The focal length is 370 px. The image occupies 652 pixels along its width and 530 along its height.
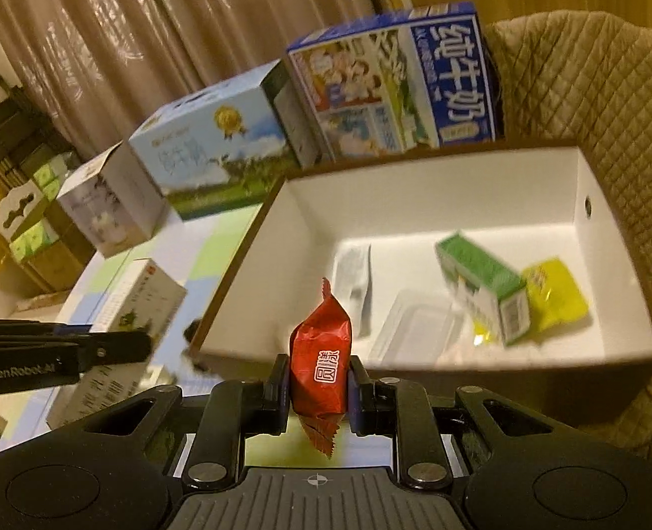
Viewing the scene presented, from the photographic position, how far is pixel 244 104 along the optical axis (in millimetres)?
504

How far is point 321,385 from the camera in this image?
0.123m

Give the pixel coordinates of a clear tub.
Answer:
[412,329]

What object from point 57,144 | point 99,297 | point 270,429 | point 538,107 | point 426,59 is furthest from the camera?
point 57,144

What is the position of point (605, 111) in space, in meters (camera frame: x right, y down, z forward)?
(0.470, -0.261, 0.461)

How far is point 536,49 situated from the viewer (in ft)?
1.424

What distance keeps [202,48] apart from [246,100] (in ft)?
3.528

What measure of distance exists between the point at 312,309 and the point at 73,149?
6.683 ft

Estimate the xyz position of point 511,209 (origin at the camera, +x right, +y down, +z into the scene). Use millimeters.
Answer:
(212, -64, 389)

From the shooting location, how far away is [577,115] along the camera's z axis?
46.9 centimetres

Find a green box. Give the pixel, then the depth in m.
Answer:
(481,287), 0.283 m

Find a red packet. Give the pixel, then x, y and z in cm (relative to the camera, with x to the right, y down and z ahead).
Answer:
[322,368], at (-0.1, 3.6, 12.6)

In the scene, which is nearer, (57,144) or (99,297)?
(99,297)

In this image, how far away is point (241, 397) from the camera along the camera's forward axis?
0.085 meters

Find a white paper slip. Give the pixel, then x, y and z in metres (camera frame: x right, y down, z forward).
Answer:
[356,272], at (0.035, 0.009, 0.436)

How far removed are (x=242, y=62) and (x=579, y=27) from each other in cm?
129.2

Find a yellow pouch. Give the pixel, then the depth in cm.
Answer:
(555,295), 29.5 cm

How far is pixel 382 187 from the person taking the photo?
1.358ft

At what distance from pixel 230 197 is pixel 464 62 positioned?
44.0 cm

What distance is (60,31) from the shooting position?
1.177 metres

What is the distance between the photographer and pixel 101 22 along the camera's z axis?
3.839 feet

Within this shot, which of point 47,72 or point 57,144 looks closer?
point 47,72
